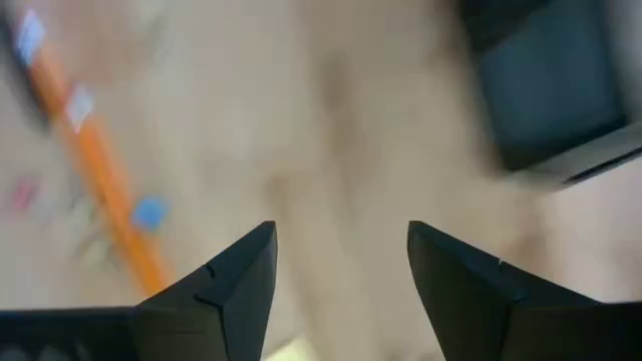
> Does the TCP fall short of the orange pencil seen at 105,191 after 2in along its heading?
Yes
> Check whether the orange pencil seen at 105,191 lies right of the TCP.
No
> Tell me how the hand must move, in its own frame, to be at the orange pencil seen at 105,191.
5.6in to the left, 0.8in down and 3.5in forward
